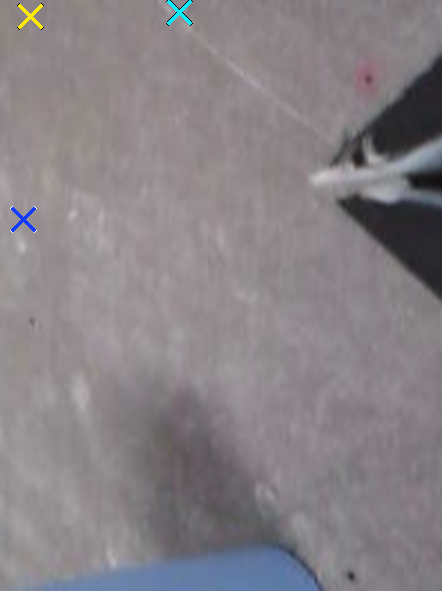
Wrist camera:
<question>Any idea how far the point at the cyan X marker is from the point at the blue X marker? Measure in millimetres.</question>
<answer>178 mm</answer>
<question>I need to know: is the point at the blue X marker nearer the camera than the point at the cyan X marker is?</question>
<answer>no</answer>
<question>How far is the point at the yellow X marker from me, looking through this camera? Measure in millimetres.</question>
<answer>471 mm</answer>
